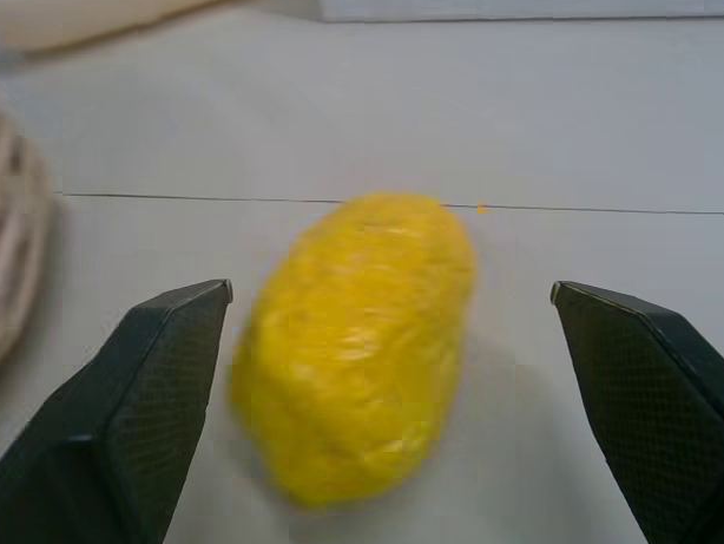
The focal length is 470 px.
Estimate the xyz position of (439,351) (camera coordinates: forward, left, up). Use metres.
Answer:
(0.098, -0.016, -0.016)

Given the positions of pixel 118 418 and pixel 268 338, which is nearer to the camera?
pixel 118 418

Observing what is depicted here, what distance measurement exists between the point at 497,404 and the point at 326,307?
1.91 inches

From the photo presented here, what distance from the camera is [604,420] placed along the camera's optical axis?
0.264 ft

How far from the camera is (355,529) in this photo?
0.095m

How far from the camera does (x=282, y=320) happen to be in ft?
0.296

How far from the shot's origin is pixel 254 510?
9.7cm

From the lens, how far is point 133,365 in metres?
0.061

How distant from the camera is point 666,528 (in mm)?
65

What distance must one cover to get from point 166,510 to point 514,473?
0.224 ft

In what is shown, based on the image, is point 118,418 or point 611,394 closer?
point 118,418

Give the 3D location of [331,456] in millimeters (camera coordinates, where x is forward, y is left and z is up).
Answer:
(81, 5, -32)

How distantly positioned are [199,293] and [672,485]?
0.078 metres

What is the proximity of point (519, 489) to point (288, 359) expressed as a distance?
55 millimetres

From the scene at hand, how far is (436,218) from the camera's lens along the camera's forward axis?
115 mm

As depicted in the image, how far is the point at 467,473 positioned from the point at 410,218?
0.058 meters

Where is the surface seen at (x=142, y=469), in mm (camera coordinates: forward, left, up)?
(61, 29, -26)

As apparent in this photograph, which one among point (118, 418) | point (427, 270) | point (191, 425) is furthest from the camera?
point (427, 270)

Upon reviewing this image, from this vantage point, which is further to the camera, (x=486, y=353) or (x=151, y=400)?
(x=486, y=353)

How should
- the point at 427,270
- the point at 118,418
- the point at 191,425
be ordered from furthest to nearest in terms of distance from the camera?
1. the point at 427,270
2. the point at 191,425
3. the point at 118,418

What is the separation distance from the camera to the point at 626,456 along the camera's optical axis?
0.074 m

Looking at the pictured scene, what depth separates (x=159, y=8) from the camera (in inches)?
11.62
